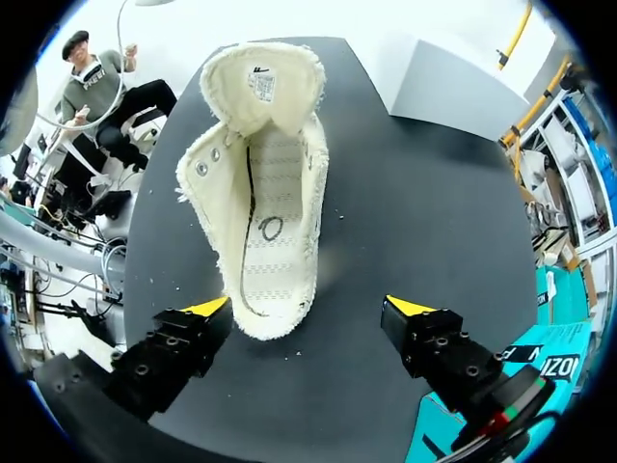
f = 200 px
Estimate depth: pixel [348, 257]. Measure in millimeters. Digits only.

197

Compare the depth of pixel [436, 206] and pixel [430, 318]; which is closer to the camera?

pixel [430, 318]

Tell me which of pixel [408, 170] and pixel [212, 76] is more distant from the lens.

pixel [408, 170]

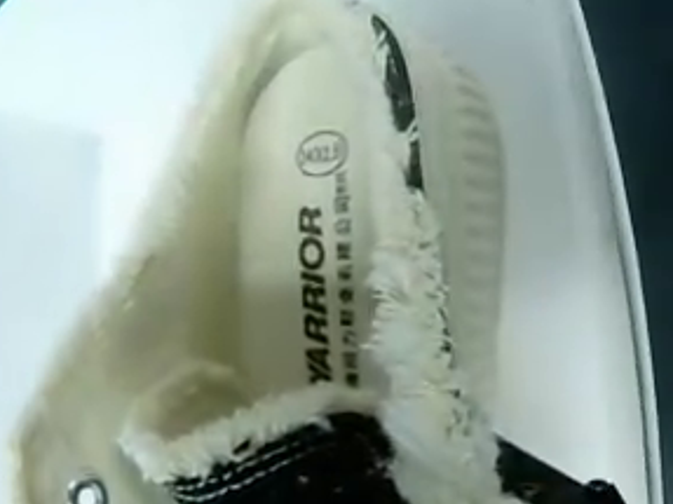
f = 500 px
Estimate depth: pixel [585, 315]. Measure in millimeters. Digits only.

181

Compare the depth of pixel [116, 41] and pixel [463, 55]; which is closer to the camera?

pixel [463, 55]

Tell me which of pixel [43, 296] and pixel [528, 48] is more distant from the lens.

pixel [43, 296]

